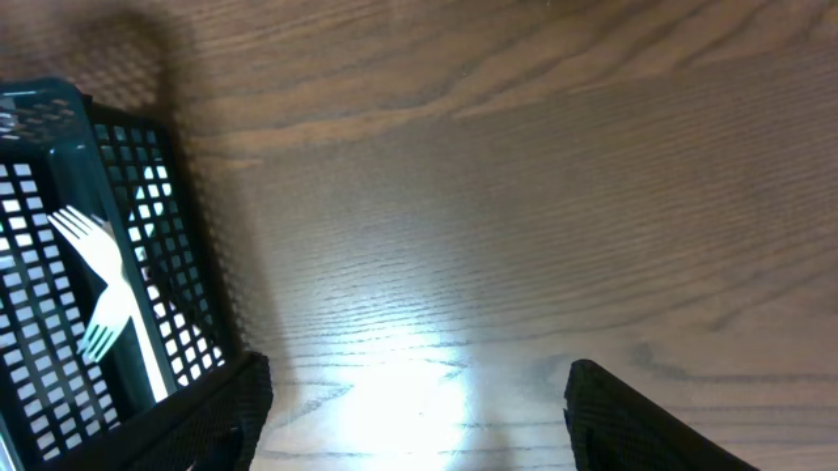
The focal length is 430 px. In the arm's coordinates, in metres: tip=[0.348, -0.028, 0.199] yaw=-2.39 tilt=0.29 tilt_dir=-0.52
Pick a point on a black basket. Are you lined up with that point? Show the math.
Black basket: at (66, 406)
Going straight down, the gripper lands at: (443, 239)
Gap right in the picture ≈ -0.267 m
Gap up in the picture ≈ -0.119 m
Picture right, in the arm's axes = (cos(yaw), sin(yaw)) = (cos(-2.39), sin(-2.39)) = (-0.731, -0.683)
Picture up, in the arm's axes = (-sin(yaw), cos(yaw)) = (0.683, -0.731)
Move = gap right × picture right + gap up × picture up = -0.267 × (-0.731, -0.683) + (-0.119) × (0.683, -0.731) = (0.114, 0.269) m
Goal = tip + move = (0.348, -0.028) + (0.114, 0.269) = (0.462, 0.241) m
Length of the move = √(0.114² + 0.269²) = 0.292 m
Lined up (within 0.02 m)? 0.292 ≥ 0.02, so no
